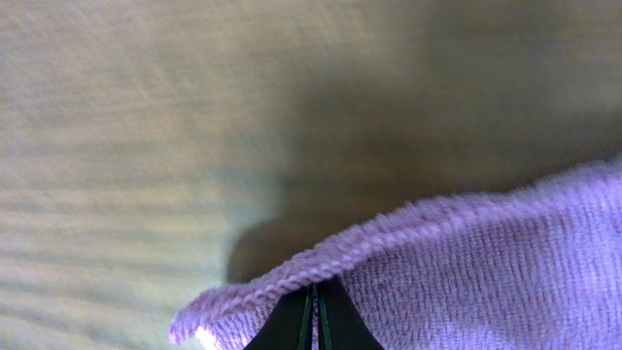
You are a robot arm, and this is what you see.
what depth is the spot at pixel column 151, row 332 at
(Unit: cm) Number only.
11.1
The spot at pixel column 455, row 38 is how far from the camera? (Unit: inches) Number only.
3.3
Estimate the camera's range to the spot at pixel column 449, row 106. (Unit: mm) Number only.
86
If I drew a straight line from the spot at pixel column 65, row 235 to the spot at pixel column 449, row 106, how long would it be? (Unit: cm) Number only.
13.8
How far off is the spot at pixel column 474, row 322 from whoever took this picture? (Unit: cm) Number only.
8.7
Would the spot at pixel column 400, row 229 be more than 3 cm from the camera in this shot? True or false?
True
